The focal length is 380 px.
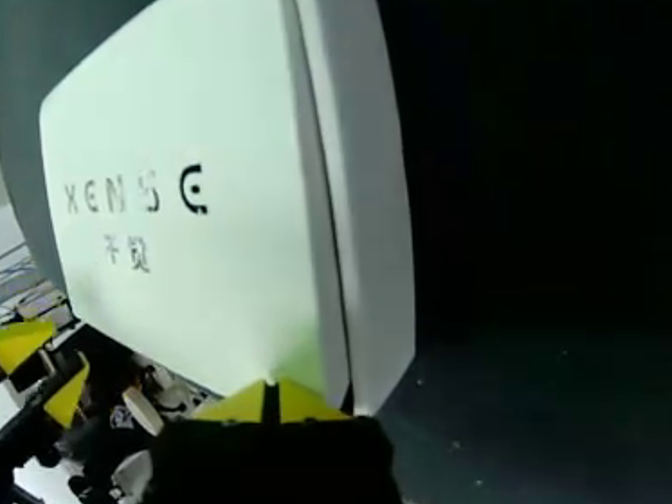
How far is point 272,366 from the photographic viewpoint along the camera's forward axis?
0.12 m

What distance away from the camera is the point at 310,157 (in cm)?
8.8

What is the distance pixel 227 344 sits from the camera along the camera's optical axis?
0.12 m

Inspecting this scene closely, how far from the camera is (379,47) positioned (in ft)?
0.33

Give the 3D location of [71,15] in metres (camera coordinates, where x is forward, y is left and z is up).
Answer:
(0.183, 0.185, 0.175)

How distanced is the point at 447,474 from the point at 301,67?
19.3cm

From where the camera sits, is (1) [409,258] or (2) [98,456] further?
(2) [98,456]

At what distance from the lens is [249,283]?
0.11m

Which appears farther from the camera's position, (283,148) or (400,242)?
(400,242)

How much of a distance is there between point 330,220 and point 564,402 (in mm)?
115

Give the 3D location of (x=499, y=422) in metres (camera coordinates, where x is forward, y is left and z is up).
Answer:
(0.138, -0.072, -0.071)

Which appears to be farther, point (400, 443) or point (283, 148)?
point (400, 443)

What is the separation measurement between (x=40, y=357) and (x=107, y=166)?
1916mm

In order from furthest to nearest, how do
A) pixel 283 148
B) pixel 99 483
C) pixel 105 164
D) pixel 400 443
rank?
pixel 99 483, pixel 400 443, pixel 105 164, pixel 283 148

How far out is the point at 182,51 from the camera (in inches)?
3.68

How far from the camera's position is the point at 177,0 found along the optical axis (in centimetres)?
8.9

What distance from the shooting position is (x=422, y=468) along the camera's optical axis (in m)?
0.18

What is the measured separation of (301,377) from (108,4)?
0.23 meters

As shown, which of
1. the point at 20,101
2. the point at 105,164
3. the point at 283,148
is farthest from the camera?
the point at 20,101

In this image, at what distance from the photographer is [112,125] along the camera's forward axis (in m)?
0.12

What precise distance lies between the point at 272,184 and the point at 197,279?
52mm

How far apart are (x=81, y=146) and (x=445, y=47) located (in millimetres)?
161

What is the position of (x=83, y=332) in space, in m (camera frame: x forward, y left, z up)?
(2.234, 1.783, -0.610)
